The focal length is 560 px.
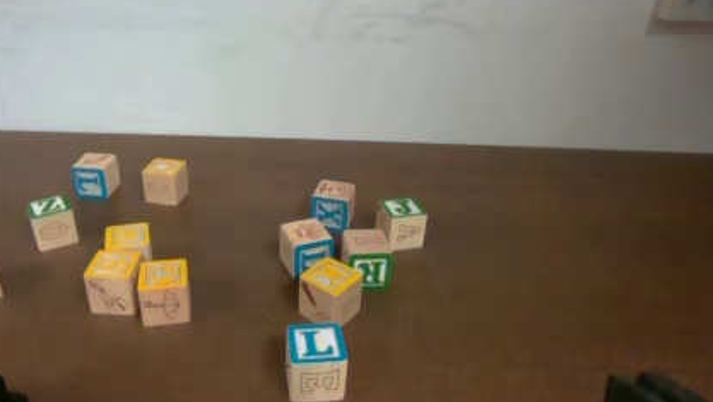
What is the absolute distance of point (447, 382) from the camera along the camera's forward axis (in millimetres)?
328

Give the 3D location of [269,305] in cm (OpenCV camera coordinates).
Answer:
(-6.0, 7.1, 37.3)

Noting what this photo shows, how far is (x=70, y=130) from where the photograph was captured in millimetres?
601

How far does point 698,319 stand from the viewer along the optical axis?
0.402 metres

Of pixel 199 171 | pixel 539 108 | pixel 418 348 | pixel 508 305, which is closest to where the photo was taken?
pixel 418 348

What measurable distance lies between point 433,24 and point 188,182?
29.0cm

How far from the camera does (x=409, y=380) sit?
0.326 meters

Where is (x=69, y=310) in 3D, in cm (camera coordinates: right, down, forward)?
(-19.2, 7.3, 34.8)

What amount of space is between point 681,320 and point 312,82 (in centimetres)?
38.8

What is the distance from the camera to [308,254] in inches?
15.37

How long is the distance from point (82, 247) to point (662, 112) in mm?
599

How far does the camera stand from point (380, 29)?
0.572m

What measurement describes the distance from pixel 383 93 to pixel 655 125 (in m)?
0.298

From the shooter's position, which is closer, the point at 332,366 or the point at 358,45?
the point at 332,366

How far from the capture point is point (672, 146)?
25.96 inches

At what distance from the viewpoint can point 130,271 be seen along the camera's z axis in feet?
1.123

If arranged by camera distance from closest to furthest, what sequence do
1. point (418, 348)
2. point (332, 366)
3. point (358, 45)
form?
point (332, 366), point (418, 348), point (358, 45)

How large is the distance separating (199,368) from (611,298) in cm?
28.8

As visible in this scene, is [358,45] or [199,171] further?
[358,45]

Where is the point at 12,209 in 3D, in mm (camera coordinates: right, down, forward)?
(-300, 7, 450)

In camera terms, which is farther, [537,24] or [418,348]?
[537,24]

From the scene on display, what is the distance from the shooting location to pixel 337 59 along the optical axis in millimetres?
583

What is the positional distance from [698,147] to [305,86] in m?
0.440
